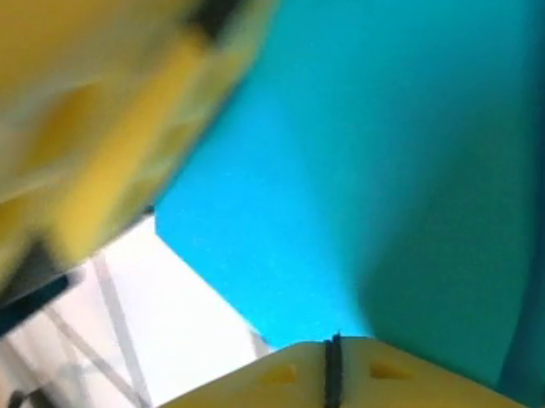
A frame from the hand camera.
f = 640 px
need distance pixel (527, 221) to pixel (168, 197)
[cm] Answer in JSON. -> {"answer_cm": 9.7}
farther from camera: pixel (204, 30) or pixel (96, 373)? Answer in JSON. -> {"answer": "pixel (96, 373)"}
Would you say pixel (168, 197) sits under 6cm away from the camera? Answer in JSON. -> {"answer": false}
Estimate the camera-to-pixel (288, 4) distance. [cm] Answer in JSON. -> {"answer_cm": 8.8}
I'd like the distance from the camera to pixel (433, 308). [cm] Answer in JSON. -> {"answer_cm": 9.1}
